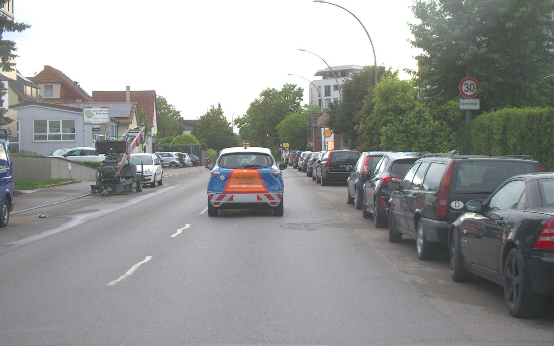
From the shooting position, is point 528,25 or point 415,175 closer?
point 415,175

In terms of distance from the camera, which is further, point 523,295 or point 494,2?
point 494,2

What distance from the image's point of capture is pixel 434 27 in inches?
1167

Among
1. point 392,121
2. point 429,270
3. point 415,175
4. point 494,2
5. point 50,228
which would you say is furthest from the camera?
point 392,121

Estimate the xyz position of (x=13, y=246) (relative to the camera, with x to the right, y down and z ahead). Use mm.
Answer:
(-4225, 1231, 15977)

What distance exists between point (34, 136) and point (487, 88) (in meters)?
54.8

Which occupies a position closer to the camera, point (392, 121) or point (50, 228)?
point (50, 228)

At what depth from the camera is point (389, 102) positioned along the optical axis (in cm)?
4612

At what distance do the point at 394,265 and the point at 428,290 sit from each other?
1991mm

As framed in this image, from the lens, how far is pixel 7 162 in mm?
20601

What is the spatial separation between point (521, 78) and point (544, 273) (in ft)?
67.9

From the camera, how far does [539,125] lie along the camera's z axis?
69.2 feet

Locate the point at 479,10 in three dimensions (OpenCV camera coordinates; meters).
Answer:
(6.13, -4.72, 29.59)

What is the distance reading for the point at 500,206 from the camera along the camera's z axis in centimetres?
1006

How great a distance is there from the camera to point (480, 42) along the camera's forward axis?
27413 millimetres

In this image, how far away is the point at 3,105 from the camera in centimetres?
2918

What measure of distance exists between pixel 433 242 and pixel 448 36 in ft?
51.4

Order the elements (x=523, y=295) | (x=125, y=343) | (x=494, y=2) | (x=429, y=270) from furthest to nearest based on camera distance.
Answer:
(x=494, y=2), (x=429, y=270), (x=523, y=295), (x=125, y=343)

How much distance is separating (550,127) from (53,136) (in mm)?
61314

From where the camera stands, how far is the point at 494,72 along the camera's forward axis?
27.9m

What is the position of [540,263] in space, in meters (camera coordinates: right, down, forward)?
(2.24, 0.79, 8.35)

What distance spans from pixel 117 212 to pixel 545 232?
16.5 meters

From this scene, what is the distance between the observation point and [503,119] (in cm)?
2426
